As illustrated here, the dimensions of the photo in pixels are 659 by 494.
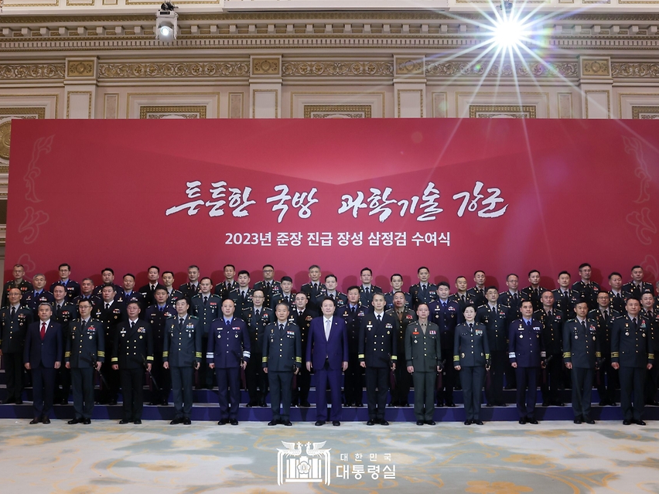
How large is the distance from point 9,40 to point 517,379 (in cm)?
866

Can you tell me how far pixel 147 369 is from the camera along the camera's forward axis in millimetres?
6391

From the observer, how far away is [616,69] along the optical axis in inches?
355

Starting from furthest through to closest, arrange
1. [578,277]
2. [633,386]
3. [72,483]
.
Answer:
[578,277] → [633,386] → [72,483]

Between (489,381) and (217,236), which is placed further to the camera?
(217,236)

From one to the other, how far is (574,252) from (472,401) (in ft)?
8.70

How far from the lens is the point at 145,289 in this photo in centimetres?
738

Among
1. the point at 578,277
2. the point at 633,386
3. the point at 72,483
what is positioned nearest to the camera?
the point at 72,483

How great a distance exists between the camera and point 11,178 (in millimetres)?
7946

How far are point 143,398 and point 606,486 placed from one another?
4.86 metres

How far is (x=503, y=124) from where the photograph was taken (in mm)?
7934

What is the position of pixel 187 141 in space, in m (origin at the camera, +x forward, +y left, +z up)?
(7.98, 1.88, 1.39)

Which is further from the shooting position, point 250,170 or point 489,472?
point 250,170

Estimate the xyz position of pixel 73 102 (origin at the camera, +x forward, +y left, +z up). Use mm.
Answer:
(9048, 3832, 2169)

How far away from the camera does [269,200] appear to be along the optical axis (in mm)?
7876

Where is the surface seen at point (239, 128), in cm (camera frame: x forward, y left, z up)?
(801, 120, 158)

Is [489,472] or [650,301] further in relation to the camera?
[650,301]

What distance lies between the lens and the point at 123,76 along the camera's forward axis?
361 inches

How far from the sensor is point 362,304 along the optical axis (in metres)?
6.96

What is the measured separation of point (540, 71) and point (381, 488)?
722 centimetres

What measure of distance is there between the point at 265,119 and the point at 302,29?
1893mm

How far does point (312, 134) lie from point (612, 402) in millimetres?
4849

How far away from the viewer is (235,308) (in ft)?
23.0
